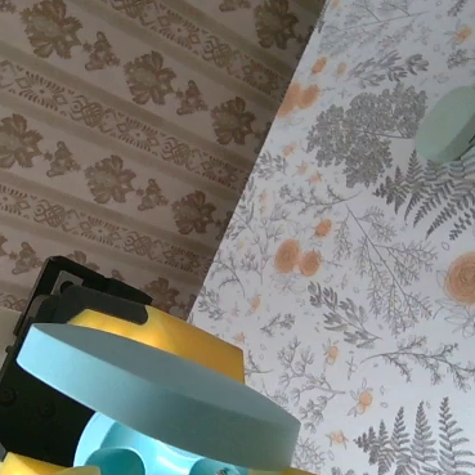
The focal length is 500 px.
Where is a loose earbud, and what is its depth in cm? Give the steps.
Position in the image: (457, 122)
Edges: (433, 107), (471, 145)
Size in the image = √((471 − 433)² + (145 − 107)²) = 54 px
Physical size ≈ 4.4 cm
Distance from the camera = focal length × physical size / size in the image = 500 × 4.4 / 54 = 40.7 cm
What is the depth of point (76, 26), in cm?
60.5
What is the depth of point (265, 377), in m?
0.547
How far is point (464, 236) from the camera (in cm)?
39.0
